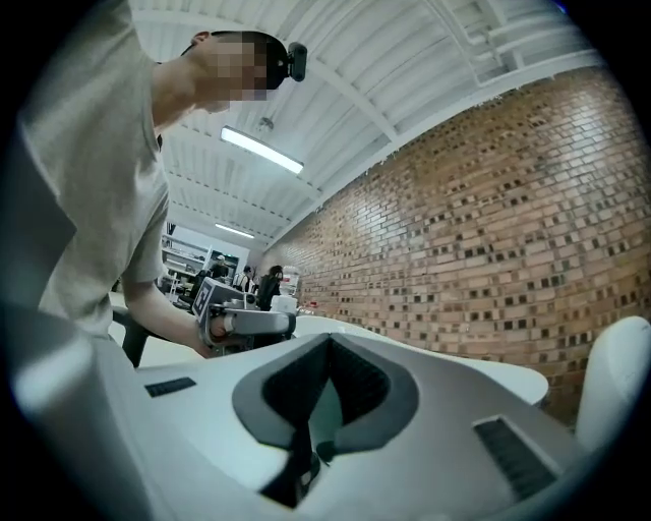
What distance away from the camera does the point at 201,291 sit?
0.210 metres

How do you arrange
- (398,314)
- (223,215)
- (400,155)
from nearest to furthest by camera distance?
(398,314) → (400,155) → (223,215)

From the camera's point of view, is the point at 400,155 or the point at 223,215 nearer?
the point at 400,155

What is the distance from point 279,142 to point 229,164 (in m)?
1.341

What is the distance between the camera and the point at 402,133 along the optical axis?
144.9cm

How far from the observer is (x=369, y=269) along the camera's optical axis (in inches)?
54.49

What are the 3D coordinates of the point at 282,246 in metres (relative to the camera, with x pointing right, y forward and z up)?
(-1.228, 4.131, 0.366)

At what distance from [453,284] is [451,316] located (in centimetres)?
19.4

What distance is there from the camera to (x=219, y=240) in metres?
4.487

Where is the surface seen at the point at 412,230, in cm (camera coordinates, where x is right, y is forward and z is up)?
(67.7, 111.1, 23.4)

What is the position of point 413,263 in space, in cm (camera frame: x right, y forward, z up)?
(63.4, 103.7, -2.2)

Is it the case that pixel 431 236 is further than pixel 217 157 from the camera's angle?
No

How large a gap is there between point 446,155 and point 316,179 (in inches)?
90.33

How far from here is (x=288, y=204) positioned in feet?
11.974

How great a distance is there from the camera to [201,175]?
277.3cm

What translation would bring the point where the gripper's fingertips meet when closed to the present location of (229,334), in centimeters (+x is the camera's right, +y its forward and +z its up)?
(-12.6, 7.1, -4.9)

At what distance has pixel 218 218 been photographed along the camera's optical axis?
444.7 centimetres

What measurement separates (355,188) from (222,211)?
13.752 feet

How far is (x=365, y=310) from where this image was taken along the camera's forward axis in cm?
127.6

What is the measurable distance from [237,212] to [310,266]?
333.4 cm

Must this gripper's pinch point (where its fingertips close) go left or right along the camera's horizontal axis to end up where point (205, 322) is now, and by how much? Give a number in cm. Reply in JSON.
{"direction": "left", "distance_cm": 16.1}

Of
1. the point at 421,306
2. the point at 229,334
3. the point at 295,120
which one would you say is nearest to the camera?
the point at 229,334

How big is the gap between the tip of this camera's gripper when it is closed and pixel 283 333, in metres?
0.073

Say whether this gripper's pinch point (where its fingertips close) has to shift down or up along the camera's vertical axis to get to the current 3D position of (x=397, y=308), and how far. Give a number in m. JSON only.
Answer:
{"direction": "down", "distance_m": 0.305}

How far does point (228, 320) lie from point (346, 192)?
2.315 meters

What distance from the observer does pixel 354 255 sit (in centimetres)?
162.3
